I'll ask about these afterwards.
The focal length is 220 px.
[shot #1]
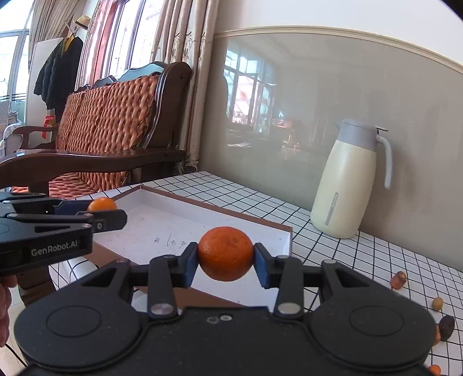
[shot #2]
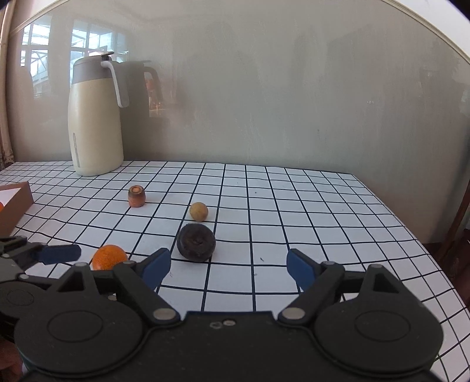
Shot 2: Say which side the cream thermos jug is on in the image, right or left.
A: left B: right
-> A
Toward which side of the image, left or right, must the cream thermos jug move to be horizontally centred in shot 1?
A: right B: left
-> B
